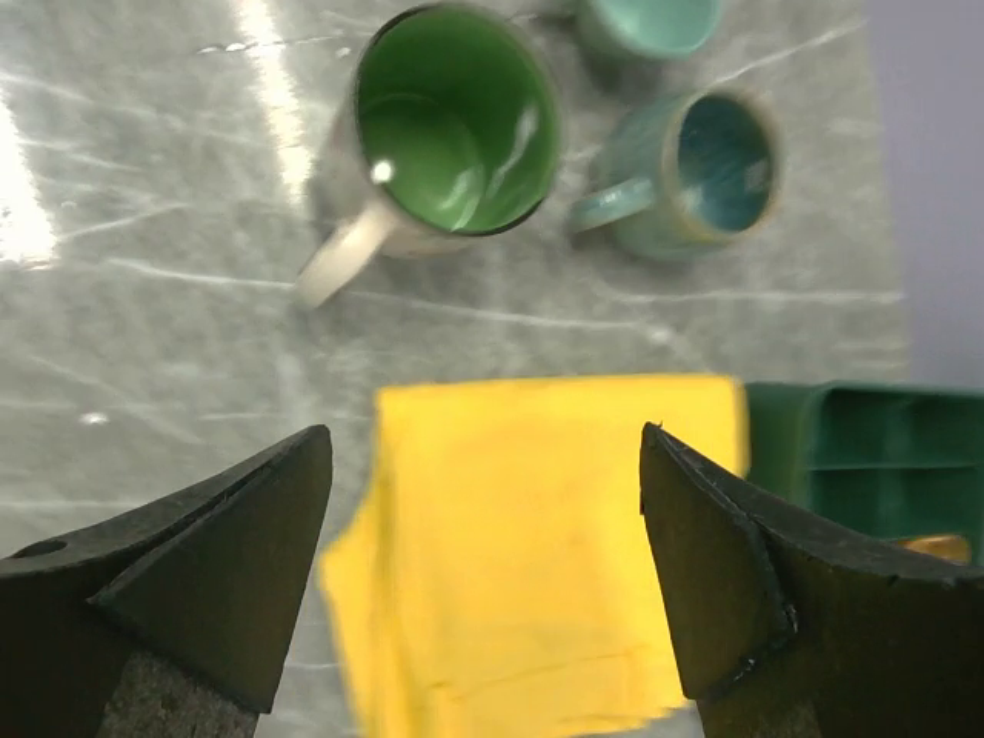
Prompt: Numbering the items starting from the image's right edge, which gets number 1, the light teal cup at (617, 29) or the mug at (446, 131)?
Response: The light teal cup

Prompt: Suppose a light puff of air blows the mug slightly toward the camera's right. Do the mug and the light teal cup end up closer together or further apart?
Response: Closer together

